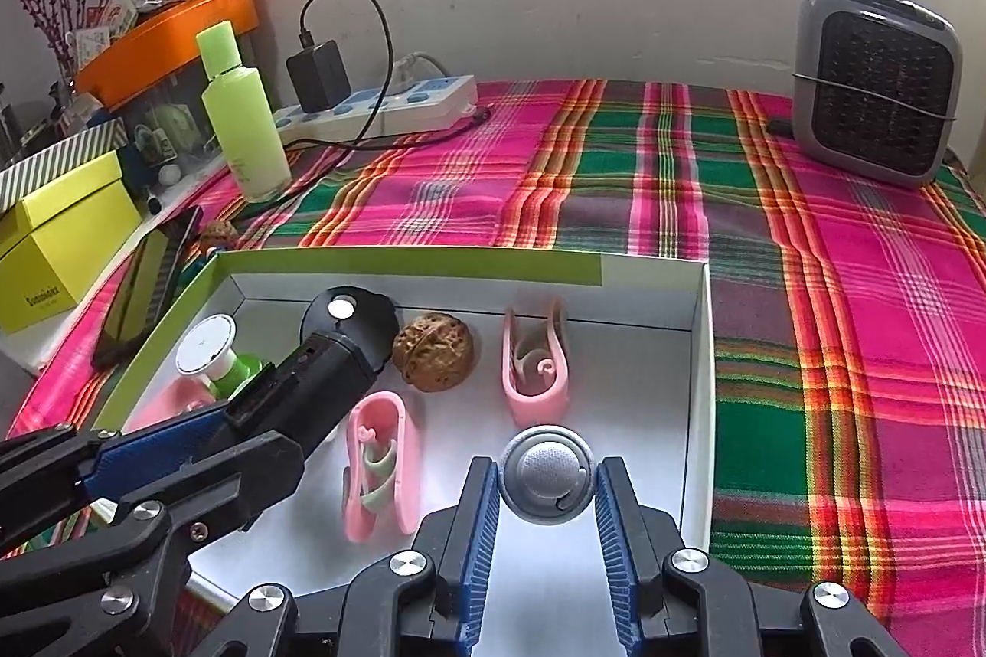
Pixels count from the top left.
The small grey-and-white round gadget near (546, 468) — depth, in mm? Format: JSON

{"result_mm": 115}

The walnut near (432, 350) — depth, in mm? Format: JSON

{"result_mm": 158}

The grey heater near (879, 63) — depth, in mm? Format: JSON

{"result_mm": 191}

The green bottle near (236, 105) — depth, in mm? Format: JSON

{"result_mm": 259}

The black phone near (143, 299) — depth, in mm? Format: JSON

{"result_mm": 241}

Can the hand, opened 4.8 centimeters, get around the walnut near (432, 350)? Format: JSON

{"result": true}

